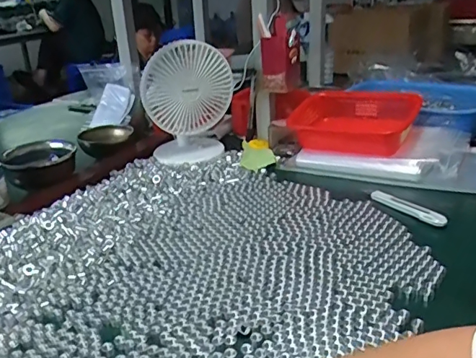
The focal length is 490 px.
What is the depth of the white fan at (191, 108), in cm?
91.3
